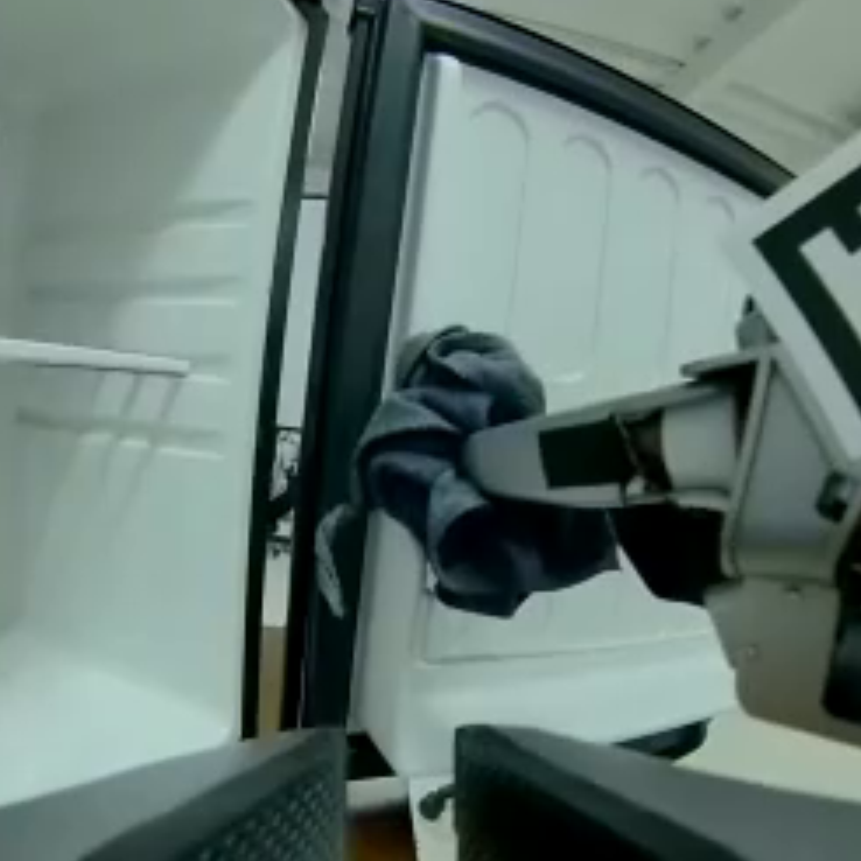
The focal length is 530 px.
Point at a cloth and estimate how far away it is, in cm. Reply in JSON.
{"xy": [491, 551], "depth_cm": 20.8}
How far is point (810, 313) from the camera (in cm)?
9.8
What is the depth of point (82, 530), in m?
0.302
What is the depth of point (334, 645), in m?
0.275
